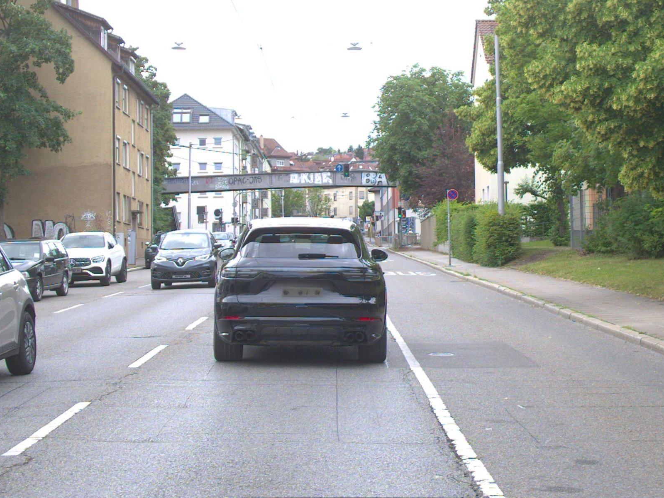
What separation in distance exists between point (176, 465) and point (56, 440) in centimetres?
151

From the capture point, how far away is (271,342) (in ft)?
49.9

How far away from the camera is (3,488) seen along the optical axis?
8.62 meters

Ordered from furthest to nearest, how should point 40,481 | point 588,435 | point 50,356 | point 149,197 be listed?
point 149,197, point 50,356, point 588,435, point 40,481

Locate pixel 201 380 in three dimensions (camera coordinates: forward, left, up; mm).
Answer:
(14573, 1335, -1339)

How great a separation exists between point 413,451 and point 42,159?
61.7 metres

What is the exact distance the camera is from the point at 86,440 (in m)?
10.5

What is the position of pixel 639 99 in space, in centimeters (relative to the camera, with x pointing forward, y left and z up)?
(2519, -547, 263)

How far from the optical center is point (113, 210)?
69660 millimetres

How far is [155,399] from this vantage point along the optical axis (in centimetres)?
1311

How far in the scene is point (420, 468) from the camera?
30.6 feet

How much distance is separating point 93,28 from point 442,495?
209ft

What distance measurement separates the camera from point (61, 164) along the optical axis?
69690 mm

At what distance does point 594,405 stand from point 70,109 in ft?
183

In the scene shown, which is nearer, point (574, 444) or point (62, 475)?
point (62, 475)

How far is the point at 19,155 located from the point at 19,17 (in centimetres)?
716

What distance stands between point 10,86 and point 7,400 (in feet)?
175

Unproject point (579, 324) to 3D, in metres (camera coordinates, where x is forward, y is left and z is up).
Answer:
(22.92, -4.00, -1.21)

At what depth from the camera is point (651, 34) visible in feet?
86.1

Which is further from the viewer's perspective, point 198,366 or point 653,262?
point 653,262

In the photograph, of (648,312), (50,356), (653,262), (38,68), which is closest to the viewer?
(50,356)

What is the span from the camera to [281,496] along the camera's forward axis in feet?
27.2
